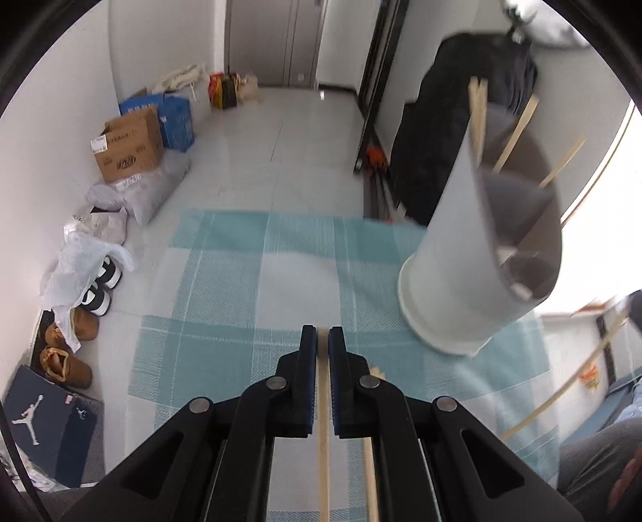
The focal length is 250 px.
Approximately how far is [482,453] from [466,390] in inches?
6.70

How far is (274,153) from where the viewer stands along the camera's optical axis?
107.3 cm

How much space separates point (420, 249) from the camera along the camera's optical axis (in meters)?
0.190

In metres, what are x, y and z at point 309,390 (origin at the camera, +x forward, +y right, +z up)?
(0.075, -0.003, -0.038)

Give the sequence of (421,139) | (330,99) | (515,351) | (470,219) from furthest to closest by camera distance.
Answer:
(330,99) → (421,139) → (515,351) → (470,219)

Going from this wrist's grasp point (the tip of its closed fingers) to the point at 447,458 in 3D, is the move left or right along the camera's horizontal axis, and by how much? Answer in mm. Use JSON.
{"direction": "right", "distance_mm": 34}

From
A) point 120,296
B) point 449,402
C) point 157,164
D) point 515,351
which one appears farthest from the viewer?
point 157,164

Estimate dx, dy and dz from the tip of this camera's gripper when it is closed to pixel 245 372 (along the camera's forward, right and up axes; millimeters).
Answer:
(39, -55, -38)

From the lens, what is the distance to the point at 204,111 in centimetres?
108.2

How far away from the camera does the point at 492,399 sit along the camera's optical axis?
0.172 m

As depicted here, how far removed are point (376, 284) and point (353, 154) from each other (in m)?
1.129

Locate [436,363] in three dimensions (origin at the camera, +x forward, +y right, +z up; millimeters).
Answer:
(191, 103, -78)

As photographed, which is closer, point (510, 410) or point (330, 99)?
point (510, 410)

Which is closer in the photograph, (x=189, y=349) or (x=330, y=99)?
(x=189, y=349)

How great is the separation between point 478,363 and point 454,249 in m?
0.137

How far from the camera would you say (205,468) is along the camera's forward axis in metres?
0.046

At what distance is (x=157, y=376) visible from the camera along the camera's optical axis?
15.1 cm

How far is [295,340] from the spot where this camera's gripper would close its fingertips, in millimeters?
66

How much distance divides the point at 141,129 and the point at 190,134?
0.482 m

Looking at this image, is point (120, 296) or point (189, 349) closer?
point (189, 349)

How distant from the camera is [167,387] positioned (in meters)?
0.149

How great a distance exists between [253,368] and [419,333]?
0.453ft

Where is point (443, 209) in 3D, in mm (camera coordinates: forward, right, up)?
(144, 81, 43)

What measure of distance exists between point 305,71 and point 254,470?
97.32 inches

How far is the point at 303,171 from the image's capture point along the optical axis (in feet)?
3.333

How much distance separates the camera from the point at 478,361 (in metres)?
0.195

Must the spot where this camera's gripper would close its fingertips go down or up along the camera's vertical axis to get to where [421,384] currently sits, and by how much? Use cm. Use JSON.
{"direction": "down", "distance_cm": 5.7}
